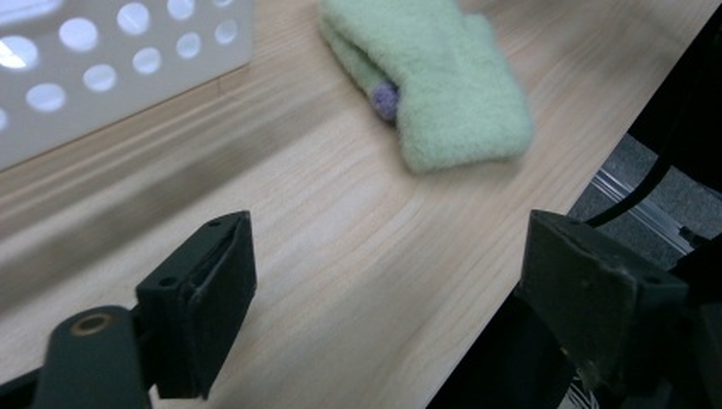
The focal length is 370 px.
- What depth would a depth sensor at the camera report for the plain mitten at pixel (443, 80)?
- 0.14 metres
- Is the spot at pixel (520, 94) less than 0.1 metres from the camera?
- no
- How far away from the viewer does the spot at pixel (479, 261) sit?
- 0.13 metres
- What's the distance to the spot at pixel (125, 171) from the camera position?
- 0.12 metres
- Camera-wise, the spot at pixel (418, 75) or the basket at pixel (109, 58), which is closer?
- the basket at pixel (109, 58)
- Find the distance between the spot at pixel (19, 290) and the camera.
- 0.10 metres
- how far away is the spot at pixel (319, 218) from the camera in this shot
- 0.13 metres
- Work out how far the spot at pixel (63, 57) is from the camera's viewpoint.
- 0.10 metres
